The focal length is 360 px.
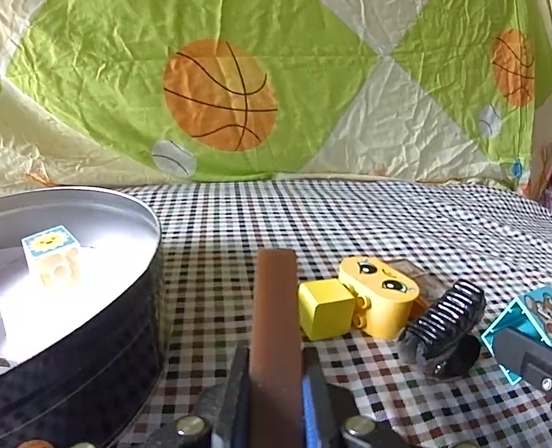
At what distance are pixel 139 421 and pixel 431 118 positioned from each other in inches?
22.83

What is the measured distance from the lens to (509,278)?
0.987 ft

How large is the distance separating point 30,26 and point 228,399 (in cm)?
50.7

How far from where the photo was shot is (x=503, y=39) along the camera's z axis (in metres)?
0.501

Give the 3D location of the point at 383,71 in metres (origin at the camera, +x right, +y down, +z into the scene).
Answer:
(0.162, -0.238, 0.485)

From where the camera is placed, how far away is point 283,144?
501mm

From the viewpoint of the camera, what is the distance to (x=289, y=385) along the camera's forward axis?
0.098 metres

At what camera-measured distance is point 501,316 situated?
13.5 cm

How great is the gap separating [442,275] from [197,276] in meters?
0.220

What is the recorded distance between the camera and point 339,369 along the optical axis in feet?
0.621

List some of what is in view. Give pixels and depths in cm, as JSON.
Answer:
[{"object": "round cookie tin", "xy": [15, 382], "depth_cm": 8.6}, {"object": "brown wooden comb", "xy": [276, 336], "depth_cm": 11.1}, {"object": "sun-face block", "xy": [53, 256], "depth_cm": 17.6}]

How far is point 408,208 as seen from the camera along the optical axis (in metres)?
0.463

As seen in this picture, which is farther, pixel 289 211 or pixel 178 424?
pixel 289 211

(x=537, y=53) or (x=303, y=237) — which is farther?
(x=537, y=53)

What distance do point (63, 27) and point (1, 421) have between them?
1.512 feet

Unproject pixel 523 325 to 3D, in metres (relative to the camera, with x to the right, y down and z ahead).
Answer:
(0.115, 0.043, 0.129)

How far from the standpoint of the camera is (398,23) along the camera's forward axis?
45.7 centimetres

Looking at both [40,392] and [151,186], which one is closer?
[40,392]
